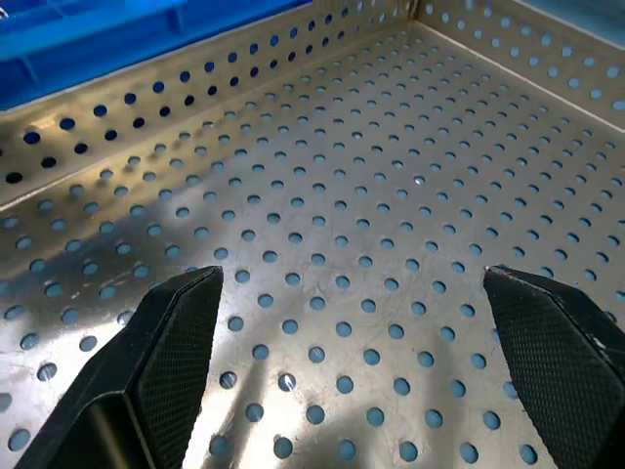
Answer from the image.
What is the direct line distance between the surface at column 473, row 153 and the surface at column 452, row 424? roughly 14.8 cm
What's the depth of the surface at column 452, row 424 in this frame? roughly 13.8 cm
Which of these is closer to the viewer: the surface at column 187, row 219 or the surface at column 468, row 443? the surface at column 468, row 443
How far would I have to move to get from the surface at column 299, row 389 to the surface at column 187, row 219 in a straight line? roughly 9.0 cm
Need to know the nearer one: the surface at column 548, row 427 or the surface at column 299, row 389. the surface at column 548, row 427
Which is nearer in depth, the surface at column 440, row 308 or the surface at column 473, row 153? the surface at column 440, row 308
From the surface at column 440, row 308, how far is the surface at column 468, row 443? roughly 5.1 cm
